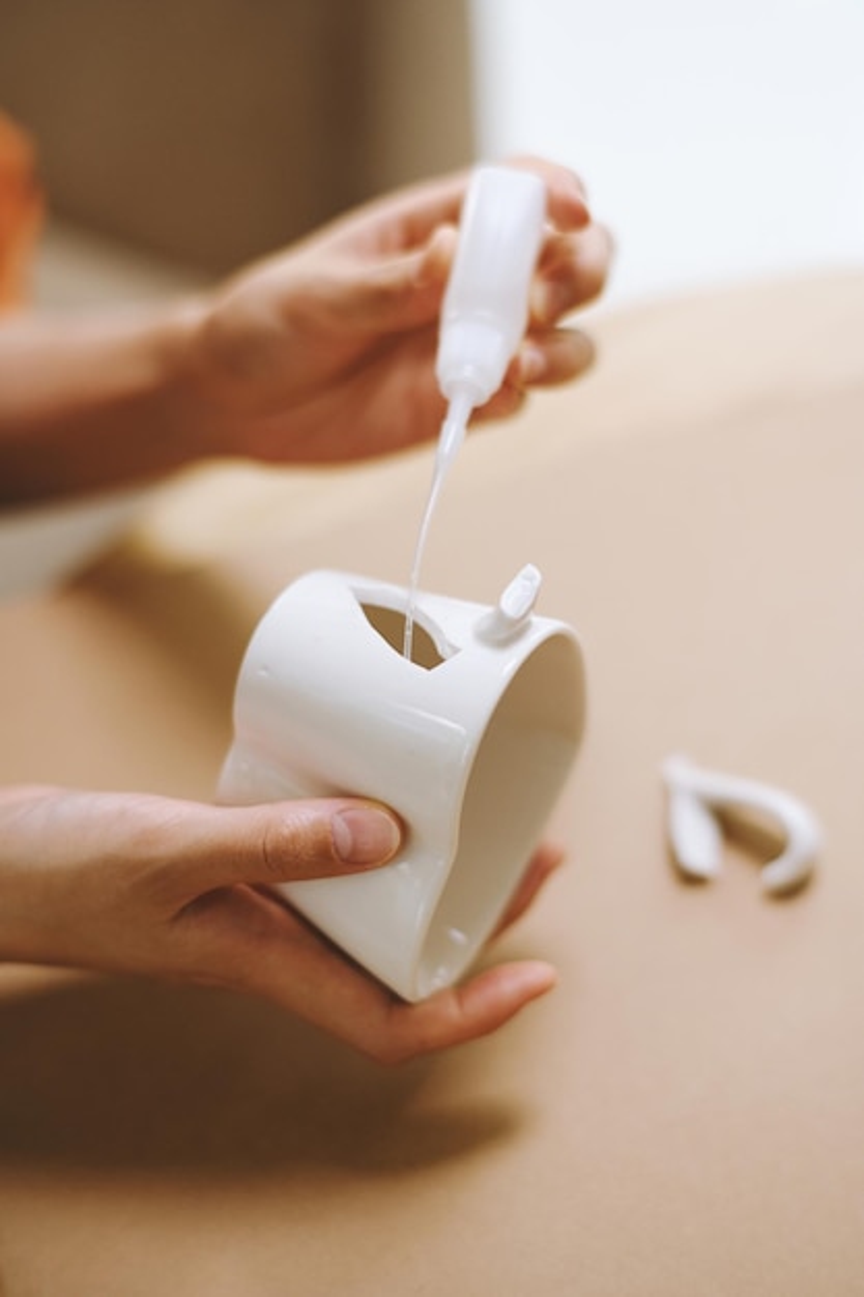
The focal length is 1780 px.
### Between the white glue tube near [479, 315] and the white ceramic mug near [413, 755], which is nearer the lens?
the white ceramic mug

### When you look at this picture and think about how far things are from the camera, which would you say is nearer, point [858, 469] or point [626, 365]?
point [858, 469]

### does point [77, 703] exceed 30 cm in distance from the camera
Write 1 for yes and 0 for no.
1

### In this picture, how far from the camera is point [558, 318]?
about 48.8 cm

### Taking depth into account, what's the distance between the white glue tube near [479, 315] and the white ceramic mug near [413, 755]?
about 12.5 cm

